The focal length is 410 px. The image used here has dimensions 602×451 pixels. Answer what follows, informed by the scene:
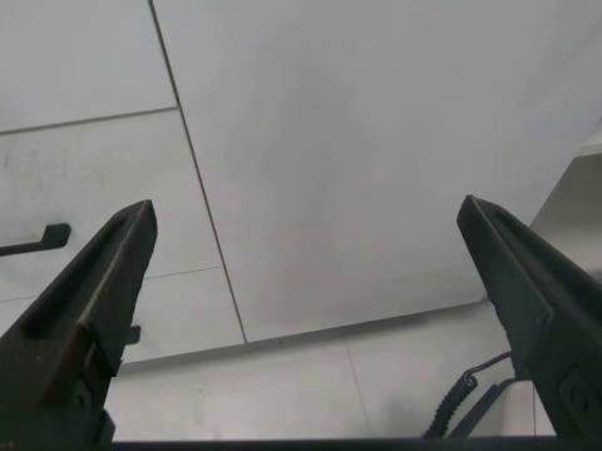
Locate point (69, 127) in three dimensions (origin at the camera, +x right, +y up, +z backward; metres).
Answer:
(-0.164, 0.070, -0.284)

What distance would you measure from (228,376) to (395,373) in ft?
0.94

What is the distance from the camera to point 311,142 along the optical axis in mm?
342

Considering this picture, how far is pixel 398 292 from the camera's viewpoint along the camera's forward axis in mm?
607

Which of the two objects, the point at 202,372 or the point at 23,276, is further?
the point at 202,372

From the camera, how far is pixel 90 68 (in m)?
0.25

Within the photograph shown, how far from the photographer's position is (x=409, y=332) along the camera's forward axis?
75.5 centimetres

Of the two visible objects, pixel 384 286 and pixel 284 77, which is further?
pixel 384 286

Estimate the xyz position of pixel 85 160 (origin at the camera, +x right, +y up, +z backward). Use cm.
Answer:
(-16.6, 5.0, -30.9)

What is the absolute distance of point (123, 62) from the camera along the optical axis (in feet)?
0.84

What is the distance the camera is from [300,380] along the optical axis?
70.2cm

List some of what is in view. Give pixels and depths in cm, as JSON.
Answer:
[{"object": "closed door", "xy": [381, 163], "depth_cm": 38.3}]

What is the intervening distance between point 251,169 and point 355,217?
0.14 meters

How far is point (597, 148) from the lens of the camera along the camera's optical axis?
1.544 ft

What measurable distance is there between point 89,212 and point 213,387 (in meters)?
0.45

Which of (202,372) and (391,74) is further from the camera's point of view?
(202,372)

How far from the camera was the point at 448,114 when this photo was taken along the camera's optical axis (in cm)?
35.4
